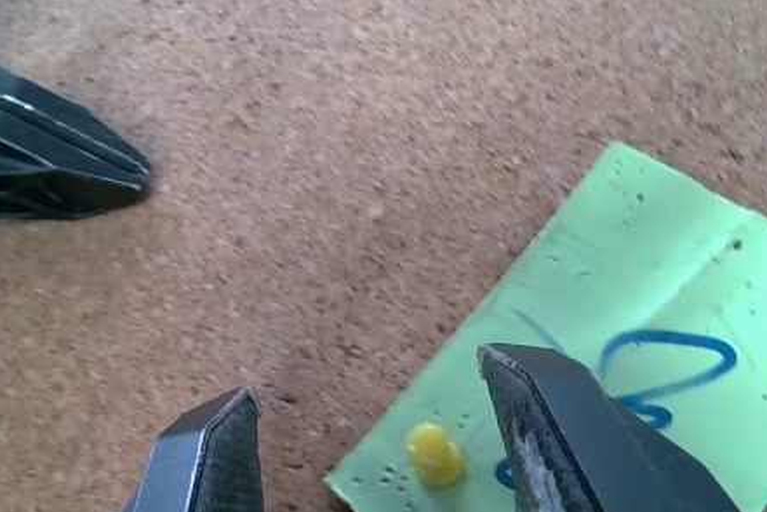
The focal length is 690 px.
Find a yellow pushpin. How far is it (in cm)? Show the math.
Position in the image: (435, 453)
Endpoints: (419, 424), (450, 484)
Size in the image = sqrt((450 - 419)**2 + (484 - 424)**2) = 68 px
True size ~ 1.1 cm
Distance = focal length * true size / size in the image = 690 * 1.1 / 68 = 11.2 cm
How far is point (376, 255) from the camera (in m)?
0.133
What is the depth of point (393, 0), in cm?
16.3
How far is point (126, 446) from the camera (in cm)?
12.7
